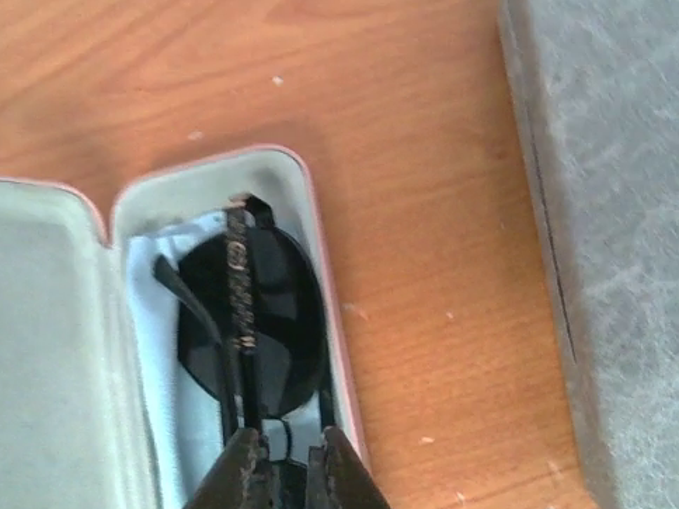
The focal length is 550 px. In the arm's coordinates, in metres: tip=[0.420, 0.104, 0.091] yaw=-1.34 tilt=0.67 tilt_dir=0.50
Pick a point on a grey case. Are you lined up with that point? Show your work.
Grey case: pixel (617, 17)
Spot straight below the gripper: (343, 408)
Gap right in the picture: about 0.077 m
Gap up in the picture: about 0.101 m
Picture right, in the arm's axes = (cos(yaw), sin(yaw)) = (cos(-1.34), sin(-1.34)) = (0.229, -0.973)
Picture up, in the arm's axes = (-sin(yaw), cos(yaw)) = (0.973, 0.229)
Move = gap right * picture right + gap up * picture up = 0.077 * (0.229, -0.973) + 0.101 * (0.973, 0.229) = (0.116, -0.052) m
Goal = tip + move = (0.420, 0.104) + (0.116, -0.052) = (0.536, 0.052) m
Length of the move = sqrt(0.116^2 + (-0.052)^2) = 0.127 m
Lined up (within 0.02 m)? 0.127 >= 0.02, so no
